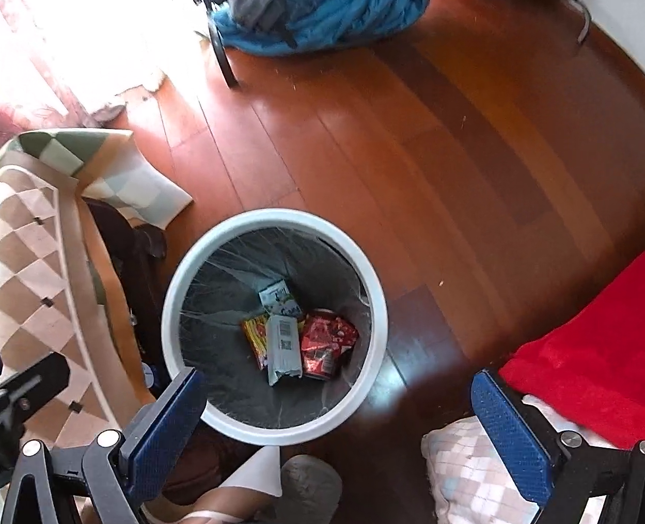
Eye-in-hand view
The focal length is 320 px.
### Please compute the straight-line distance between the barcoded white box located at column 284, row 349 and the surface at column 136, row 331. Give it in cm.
33.7 centimetres

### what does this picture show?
A top-down view of a round white-rimmed bin on a reddish wood floor, with a few small packages at the bottom and a gripper's jaws at the lower edge.

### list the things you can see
A round bin with a dark liner and some small packages in it, patterned and red fabric, a blue bundle, a wood floor, someone's foot and two gripper fingers with blue pads.

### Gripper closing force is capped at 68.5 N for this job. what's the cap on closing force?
The closing force is capped at 68.5 N.

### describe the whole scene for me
The camera looks down at a lined bin holding a few small packages, standing on a glossy reddish-brown wood floor. Checked fabric is on the left, red fabric and a pale checked fabric are on the right, and a blue bundle sits near the top. Blue-padded gripper jaws come in from the bottom corners, and a person's foot is next to the bin.

